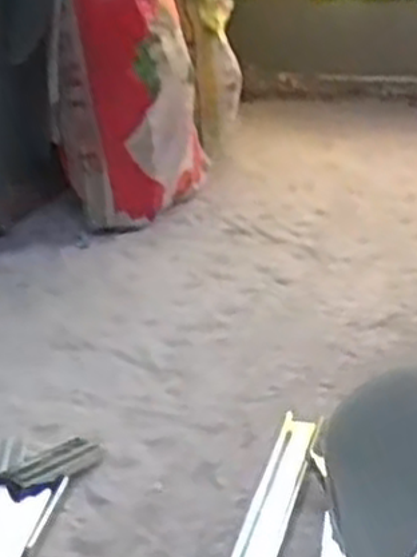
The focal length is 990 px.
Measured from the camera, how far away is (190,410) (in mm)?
1306

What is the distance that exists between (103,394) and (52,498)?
244mm

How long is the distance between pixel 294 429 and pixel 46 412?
35.1 cm

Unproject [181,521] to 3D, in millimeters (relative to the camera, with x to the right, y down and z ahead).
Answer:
(-32, 280, 1120)

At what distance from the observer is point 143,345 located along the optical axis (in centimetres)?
148.9

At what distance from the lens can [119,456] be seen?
1.241m

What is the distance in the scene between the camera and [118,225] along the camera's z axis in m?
1.879

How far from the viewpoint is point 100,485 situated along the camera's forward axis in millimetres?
1192

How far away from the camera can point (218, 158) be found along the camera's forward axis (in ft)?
6.922

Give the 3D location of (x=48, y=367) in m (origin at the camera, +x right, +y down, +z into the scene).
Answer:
(-0.232, 0.131, 1.447)

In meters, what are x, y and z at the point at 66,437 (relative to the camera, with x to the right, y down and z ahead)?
(-0.188, 0.211, 1.305)

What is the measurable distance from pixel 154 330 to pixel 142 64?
0.590 meters

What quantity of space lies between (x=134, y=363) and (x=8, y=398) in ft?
0.611

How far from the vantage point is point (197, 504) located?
1.148 meters

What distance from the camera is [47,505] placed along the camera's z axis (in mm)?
1153

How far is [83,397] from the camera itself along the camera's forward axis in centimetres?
138.2

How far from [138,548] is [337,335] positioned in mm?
505
